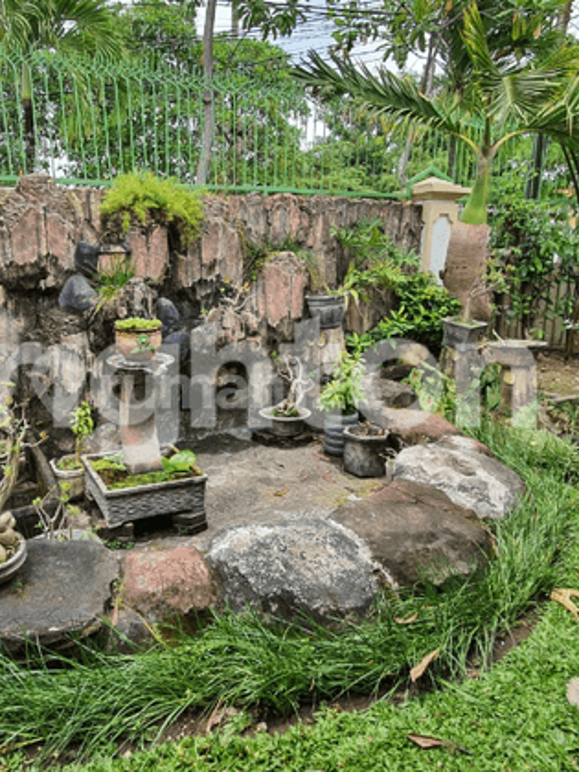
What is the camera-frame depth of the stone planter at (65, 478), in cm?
406.8
